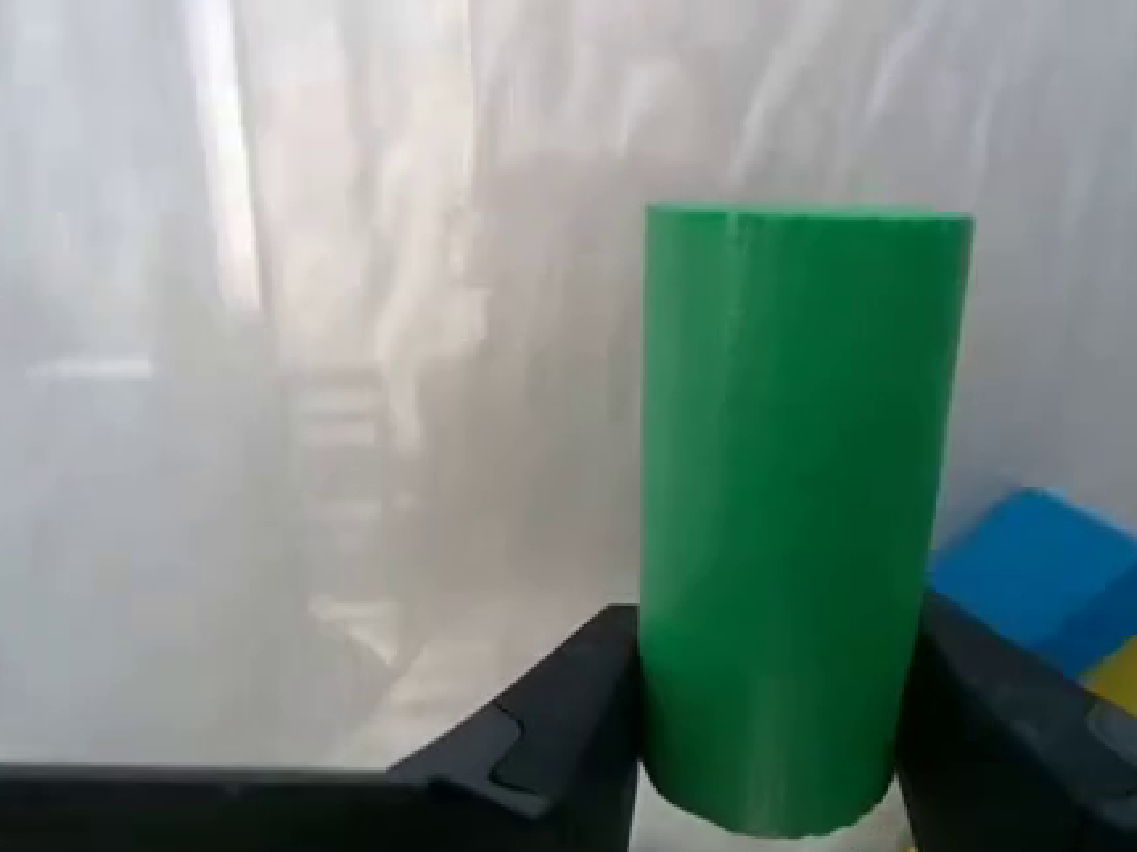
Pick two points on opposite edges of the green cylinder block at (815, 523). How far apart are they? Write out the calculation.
Real span ≈ 2.7 cm
Edge pixels: (643, 518), (931, 527)
Span in pixels = √((931 − 643)² + (527 − 518)²) = 288 px
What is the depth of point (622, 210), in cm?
11.3
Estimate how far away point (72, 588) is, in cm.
11.8
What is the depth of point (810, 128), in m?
0.11
